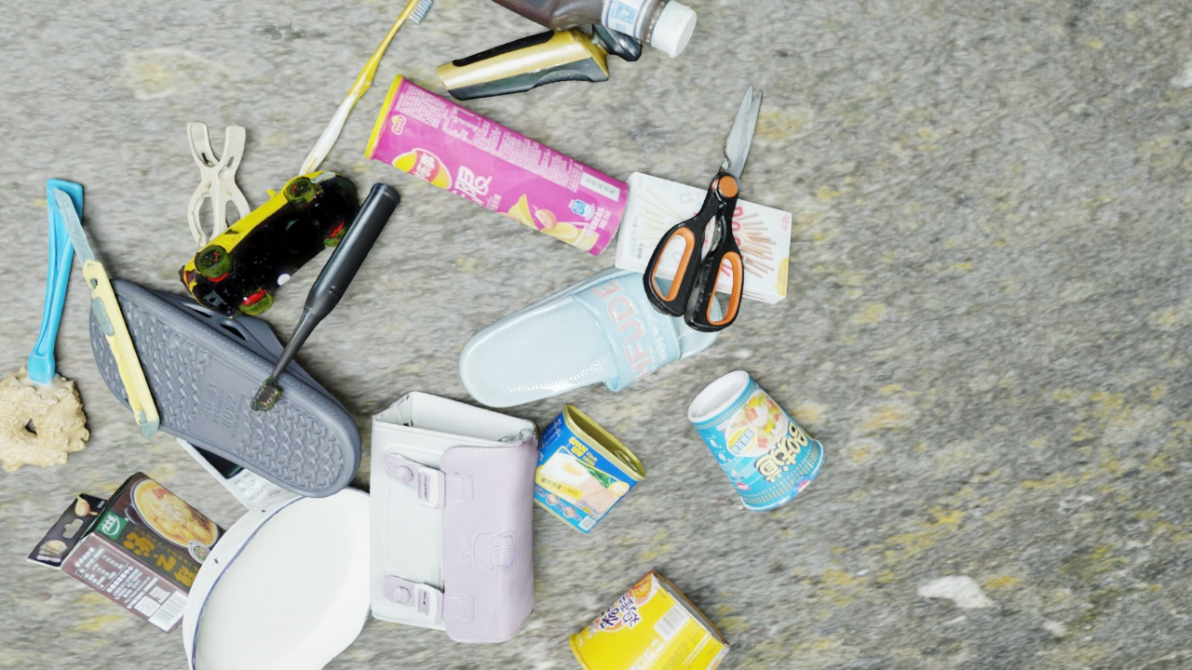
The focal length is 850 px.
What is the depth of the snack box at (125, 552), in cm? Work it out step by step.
Opposite edges: (38, 543), (182, 619)
True size ≈ 13.9 cm
Apparent size = √((182 - 38)² + (619 - 543)²) = 163 px
Depth = focal length × true size / apparent size = 850 × 13.9 / 163 = 72.5 cm
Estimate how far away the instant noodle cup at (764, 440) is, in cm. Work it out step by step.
Opposite edges: (720, 377), (796, 495)
True size ≈ 13.5 cm
Apparent size = √((796 - 720)² + (495 - 377)²) = 140 px
Depth = focal length × true size / apparent size = 850 × 13.5 / 140 = 82.0 cm
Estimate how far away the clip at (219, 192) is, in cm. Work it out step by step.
Opposite edges: (198, 121), (200, 247)
True size ≈ 10.1 cm
Apparent size = √((200 - 198)² + (247 - 121)²) = 126 px
Depth = focal length × true size / apparent size = 850 × 10.1 / 126 = 68.1 cm
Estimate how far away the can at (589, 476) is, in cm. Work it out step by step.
Opposite edges: (541, 433), (620, 499)
True size ≈ 9.8 cm
Apparent size = √((620 - 541)² + (499 - 433)²) = 103 px
Depth = focal length × true size / apparent size = 850 × 9.8 / 103 = 80.9 cm
